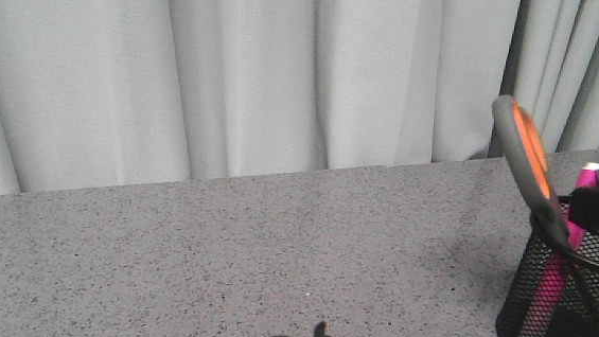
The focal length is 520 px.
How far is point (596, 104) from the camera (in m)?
0.679
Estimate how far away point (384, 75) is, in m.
0.540
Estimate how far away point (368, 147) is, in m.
0.589
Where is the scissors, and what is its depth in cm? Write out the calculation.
Location: (517, 134)
Edge pixels: (505, 95), (554, 242)
Span in pixels = √((554 - 505)² + (242 - 95)²) = 155 px
Physical span ≈ 9.3 cm
Depth = focal length · physical span / span in pixels = 520 · 9.3 / 155 = 31.2 cm
